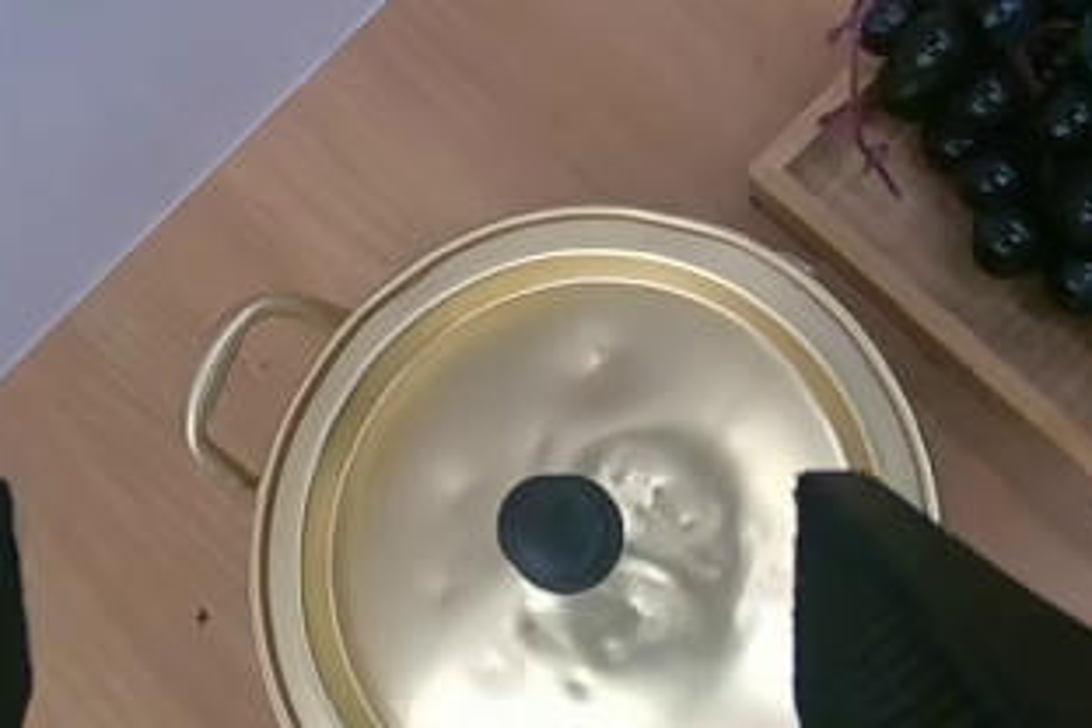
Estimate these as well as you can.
For the small black knob seen at x=561, y=530, the width is 3 cm.
